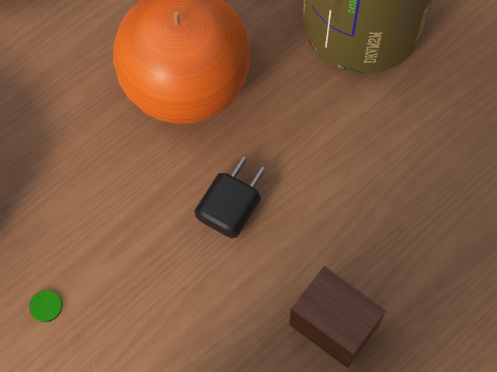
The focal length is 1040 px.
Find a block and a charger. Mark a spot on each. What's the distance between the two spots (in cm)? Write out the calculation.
Block: pixel (335, 316), depth: about 55.0 cm
Charger: pixel (229, 202), depth: about 59.5 cm
Difference across the image: about 8.2 cm
Depth difference = 59.5 - 55.0 = 4.5 cm
Total distance = sqrt(difference across the image^2 + depth difference^2) = sqrt(8.2^2 + 4.5^2) = 9.4 cm
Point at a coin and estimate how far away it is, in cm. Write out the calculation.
Location: (46, 305)
Opposite edges: (34, 317), (57, 294)
Size in the image = sqrt((57 - 34)^2 + (317 - 294)^2) = 33 px
Physical size: about 1.8 cm
Distance from the camera = focal length * physical size / size in the image = 1040 * 1.8 / 33 = 56.7 cm
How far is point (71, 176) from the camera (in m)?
0.619
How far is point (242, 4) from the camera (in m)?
0.661
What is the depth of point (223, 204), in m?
0.594
